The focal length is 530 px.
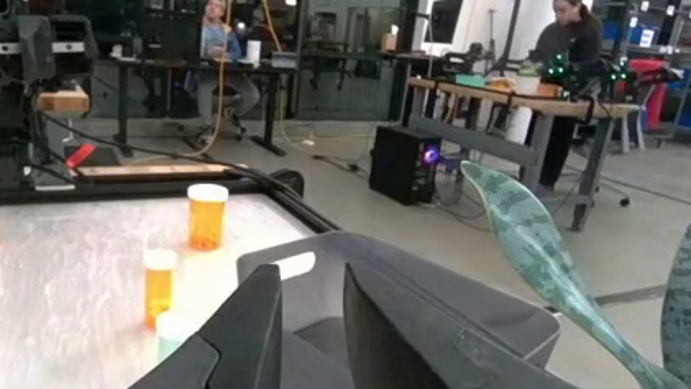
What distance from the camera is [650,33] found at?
18.837ft

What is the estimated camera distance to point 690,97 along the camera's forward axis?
20.300 ft

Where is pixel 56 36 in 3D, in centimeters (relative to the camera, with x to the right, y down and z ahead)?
(-29.3, -16.1, 50.8)

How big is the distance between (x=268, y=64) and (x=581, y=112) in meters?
2.47

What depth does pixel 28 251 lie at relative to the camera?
0.51 meters

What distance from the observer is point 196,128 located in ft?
15.84

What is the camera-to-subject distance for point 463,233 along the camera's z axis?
335.4 cm

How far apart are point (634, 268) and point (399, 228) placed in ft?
4.27

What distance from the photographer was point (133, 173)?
78.7 cm

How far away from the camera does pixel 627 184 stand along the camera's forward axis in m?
5.02

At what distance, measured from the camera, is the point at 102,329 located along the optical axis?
401 millimetres

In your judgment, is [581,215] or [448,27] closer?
[581,215]

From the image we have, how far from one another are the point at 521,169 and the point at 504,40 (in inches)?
69.80

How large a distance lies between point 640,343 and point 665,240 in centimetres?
169.4

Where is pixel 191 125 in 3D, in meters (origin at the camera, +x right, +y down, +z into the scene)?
(-1.440, -0.641, 4.833)

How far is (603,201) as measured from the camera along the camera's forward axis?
455.3 cm

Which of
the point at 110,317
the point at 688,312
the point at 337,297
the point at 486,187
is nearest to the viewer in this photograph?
the point at 486,187

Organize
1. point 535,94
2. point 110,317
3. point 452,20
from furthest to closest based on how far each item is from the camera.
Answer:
point 452,20, point 535,94, point 110,317

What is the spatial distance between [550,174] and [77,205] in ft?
11.65

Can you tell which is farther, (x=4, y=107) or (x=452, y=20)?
(x=452, y=20)

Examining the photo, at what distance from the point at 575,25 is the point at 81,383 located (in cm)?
394.8

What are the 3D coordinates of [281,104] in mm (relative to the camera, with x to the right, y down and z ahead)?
(-655, -901, 5326)

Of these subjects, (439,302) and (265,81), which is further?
(265,81)
